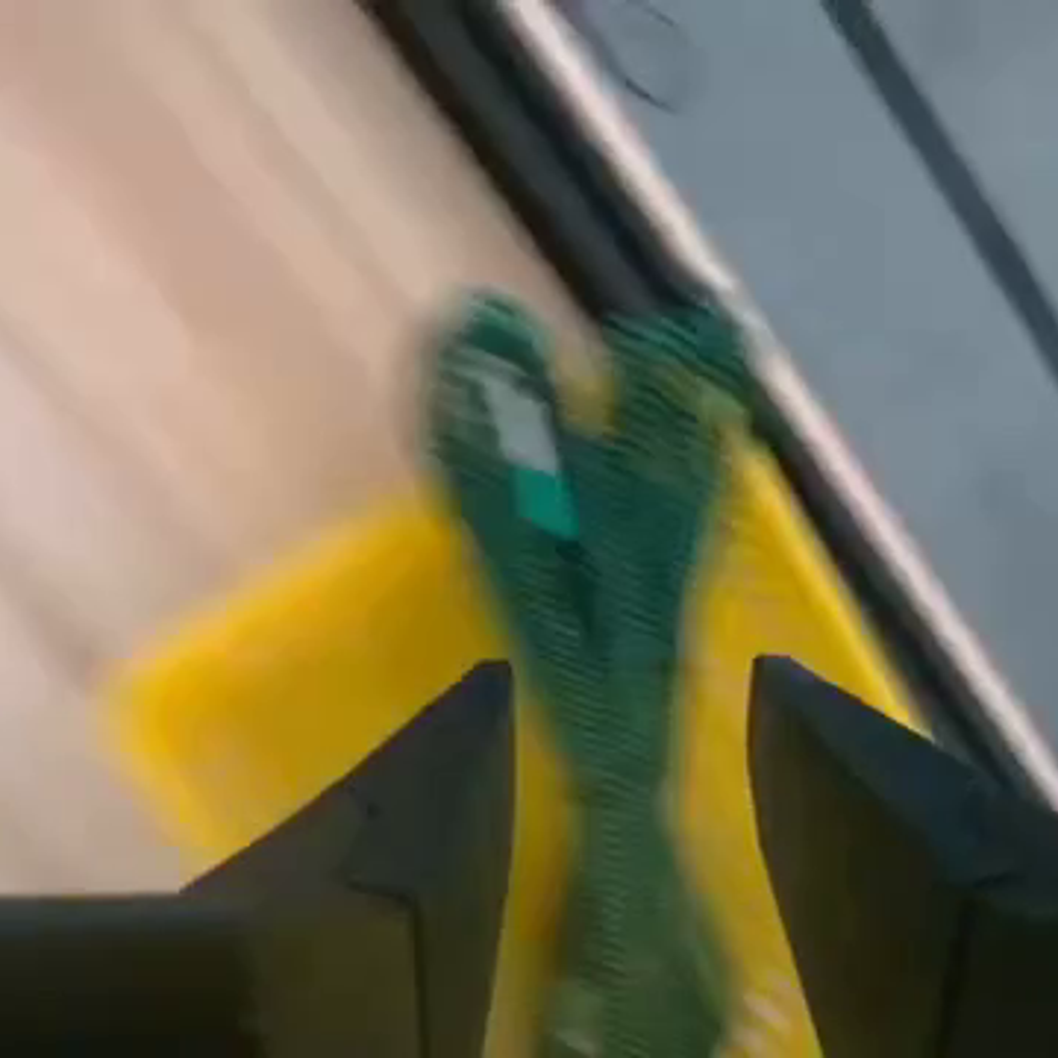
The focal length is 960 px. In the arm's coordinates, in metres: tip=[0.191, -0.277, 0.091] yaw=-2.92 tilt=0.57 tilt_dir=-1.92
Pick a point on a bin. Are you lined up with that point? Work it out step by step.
Bin: pixel (248, 736)
Going straight down, the gripper lands at: (442, 670)
Gap right in the image ≈ -0.041 m
Gap up in the image ≈ -0.009 m
Image right, in the arm's axes = (cos(yaw), sin(yaw)) = (cos(-2.92), sin(-2.92)) = (-0.976, -0.220)
Image up, in the arm's axes = (-sin(yaw), cos(yaw)) = (0.220, -0.976)
Move = gap right × image right + gap up × image up = -0.041 × (-0.976, -0.220) + (-0.009) × (0.220, -0.976) = (0.038, 0.018) m
New position = tip + move = (0.191, -0.277) + (0.038, 0.018) = (0.229, -0.259) m
Distance to move = √(0.038² + 0.018²) = 0.042 m
Lined up (within 0.02 m)? 0.042 ≥ 0.02, so no
